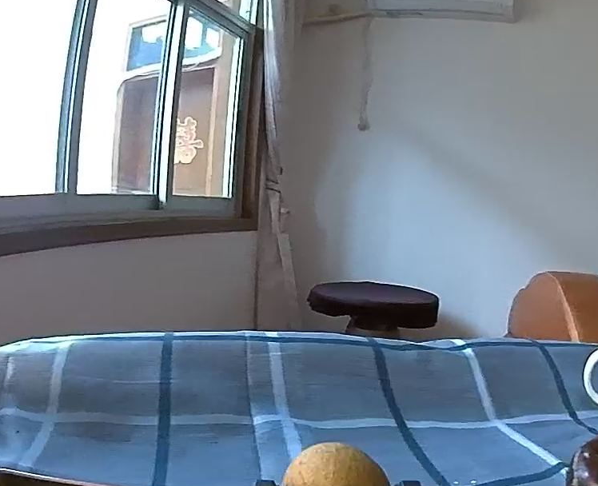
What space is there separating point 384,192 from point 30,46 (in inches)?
75.22

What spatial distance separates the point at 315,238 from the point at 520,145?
4.057 feet

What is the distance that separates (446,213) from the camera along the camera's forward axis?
2.53 metres

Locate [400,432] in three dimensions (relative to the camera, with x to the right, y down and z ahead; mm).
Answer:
(87, 160, 391)

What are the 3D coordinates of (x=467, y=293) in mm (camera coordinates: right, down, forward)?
(890, 247, 2502)

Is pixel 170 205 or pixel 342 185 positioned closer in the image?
pixel 170 205

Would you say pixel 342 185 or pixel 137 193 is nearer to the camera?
pixel 137 193

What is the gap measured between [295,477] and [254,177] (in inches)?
95.86

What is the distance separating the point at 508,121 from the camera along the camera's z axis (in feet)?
7.84

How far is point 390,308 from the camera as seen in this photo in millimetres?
2125

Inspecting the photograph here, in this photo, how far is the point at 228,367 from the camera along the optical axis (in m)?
0.44

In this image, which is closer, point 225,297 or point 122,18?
point 122,18

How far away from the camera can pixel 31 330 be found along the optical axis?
4.037 ft

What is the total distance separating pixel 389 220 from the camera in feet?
8.66

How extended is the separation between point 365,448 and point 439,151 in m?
2.37

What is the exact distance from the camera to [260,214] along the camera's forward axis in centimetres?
257.6

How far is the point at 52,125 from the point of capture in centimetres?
139.5

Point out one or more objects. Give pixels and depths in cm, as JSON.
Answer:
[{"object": "stool", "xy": [373, 301], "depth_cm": 213.0}]
